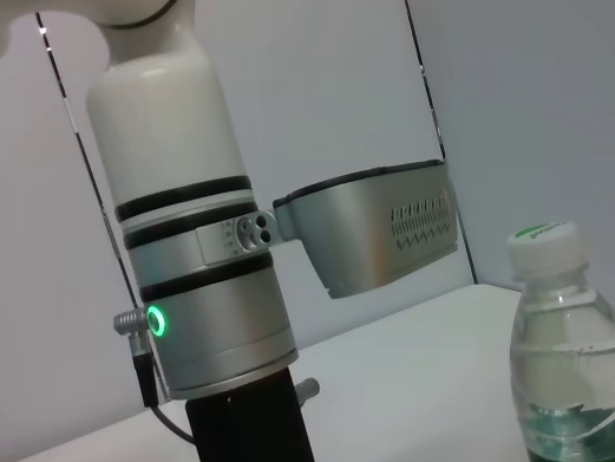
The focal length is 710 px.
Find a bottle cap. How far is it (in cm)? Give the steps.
Position in the image: (549, 249)
Endpoints: (512, 259), (583, 241)
Span in the image = sqrt((583 - 512)**2 + (259 - 241)**2) = 73 px
Actual span ~ 3.1 cm
Distance = focal length * actual span / span in the image = 710 * 3.1 / 73 = 30.2 cm
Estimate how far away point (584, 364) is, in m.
0.310
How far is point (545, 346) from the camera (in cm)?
31.6
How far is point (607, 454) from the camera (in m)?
0.309
